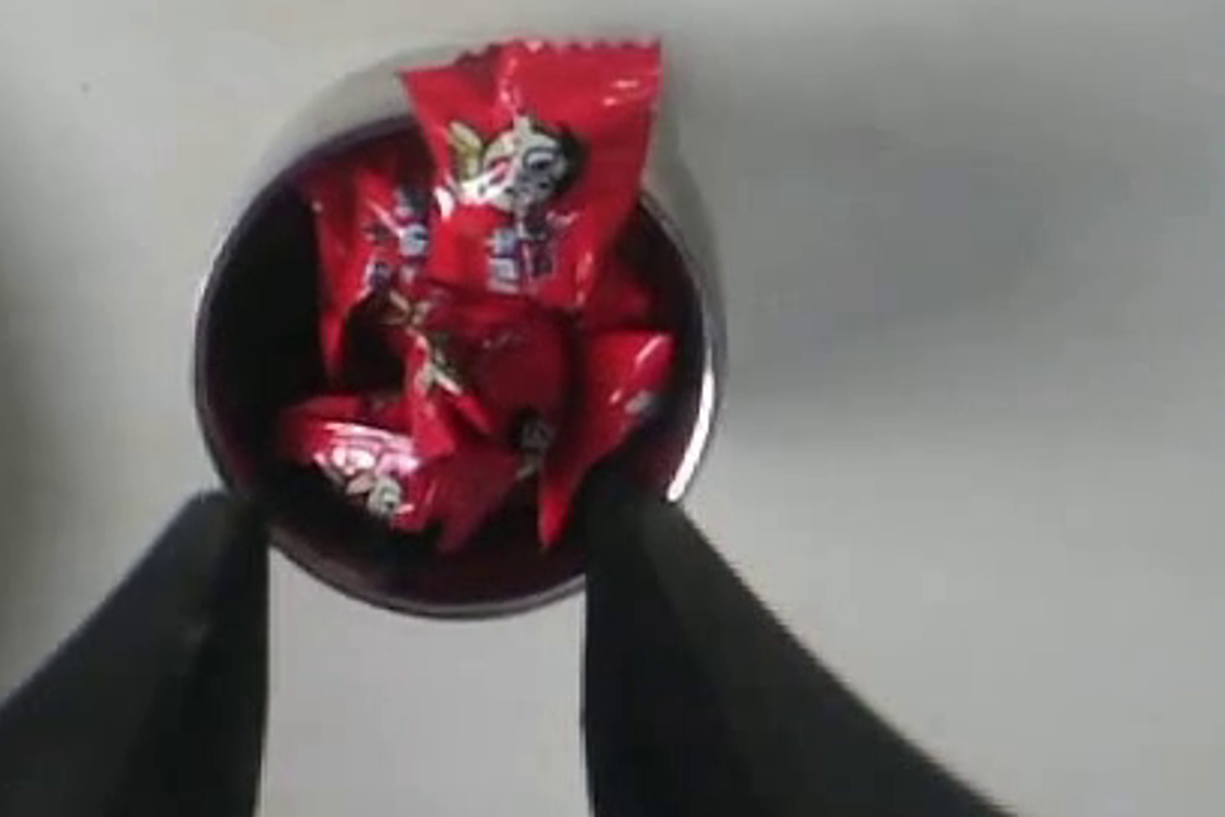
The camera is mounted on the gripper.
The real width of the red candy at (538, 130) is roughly 2 cm.
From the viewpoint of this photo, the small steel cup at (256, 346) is 19 cm away.
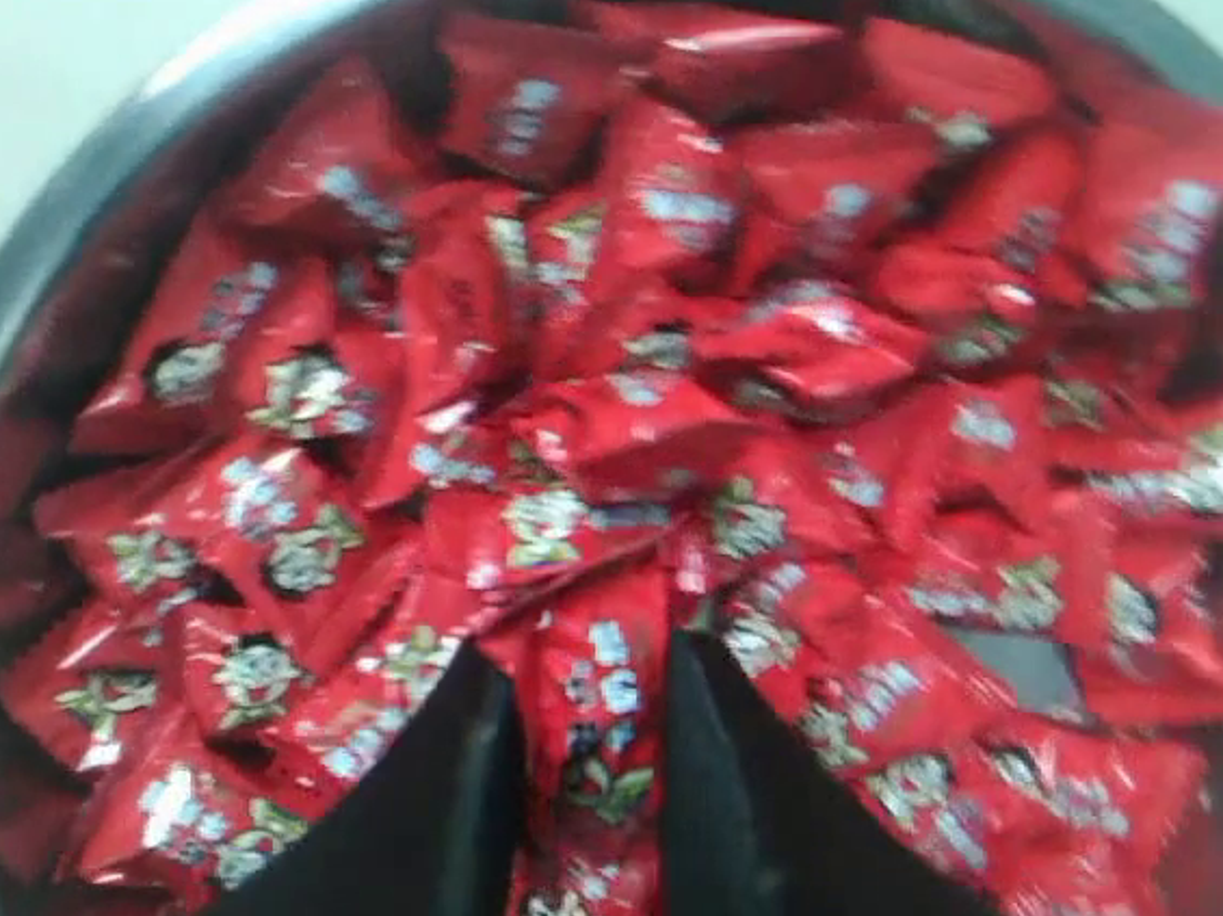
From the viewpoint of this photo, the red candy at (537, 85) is 15 cm away.
